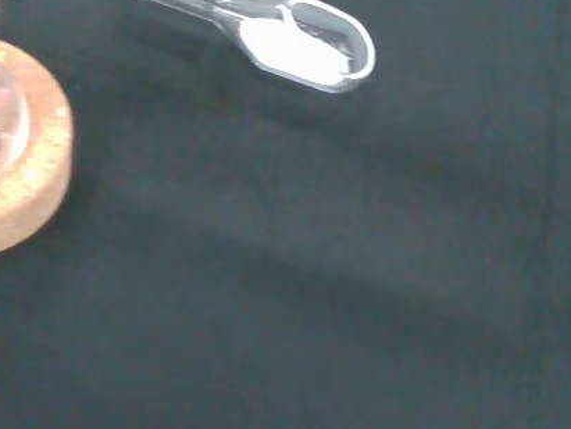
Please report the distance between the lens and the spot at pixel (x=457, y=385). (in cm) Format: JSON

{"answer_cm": 33.7}

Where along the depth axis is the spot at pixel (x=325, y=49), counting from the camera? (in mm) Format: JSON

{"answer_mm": 380}

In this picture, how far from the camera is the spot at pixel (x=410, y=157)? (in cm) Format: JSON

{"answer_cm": 37.8}

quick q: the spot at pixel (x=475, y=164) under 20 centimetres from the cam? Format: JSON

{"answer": false}

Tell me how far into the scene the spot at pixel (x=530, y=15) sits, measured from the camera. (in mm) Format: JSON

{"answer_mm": 436}

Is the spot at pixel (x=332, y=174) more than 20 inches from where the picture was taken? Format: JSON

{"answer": false}

